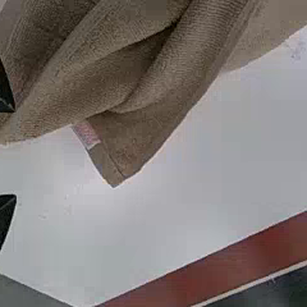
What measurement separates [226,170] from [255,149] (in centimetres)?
4.4

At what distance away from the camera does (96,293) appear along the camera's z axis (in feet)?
1.722

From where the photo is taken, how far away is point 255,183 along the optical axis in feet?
1.360

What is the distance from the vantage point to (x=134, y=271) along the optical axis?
1.650 feet

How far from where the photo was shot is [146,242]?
0.451 meters

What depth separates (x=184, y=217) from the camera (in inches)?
16.96

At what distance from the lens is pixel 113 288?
1.723 feet

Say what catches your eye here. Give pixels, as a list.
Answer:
- little pale label (87, 134)

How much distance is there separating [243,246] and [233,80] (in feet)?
7.125

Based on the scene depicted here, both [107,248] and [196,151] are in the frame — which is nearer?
[196,151]

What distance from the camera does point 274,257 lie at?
2.474m

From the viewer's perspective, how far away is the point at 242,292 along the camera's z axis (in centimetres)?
284.6

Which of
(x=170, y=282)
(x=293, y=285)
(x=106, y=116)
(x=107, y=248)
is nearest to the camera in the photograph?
(x=106, y=116)

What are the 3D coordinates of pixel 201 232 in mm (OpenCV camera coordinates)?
(76, 128, 466)

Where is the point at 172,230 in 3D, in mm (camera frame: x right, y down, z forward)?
(27, 122, 445)

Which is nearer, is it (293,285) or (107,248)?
(107,248)

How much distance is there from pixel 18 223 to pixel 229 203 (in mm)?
305

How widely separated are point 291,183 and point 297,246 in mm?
2330
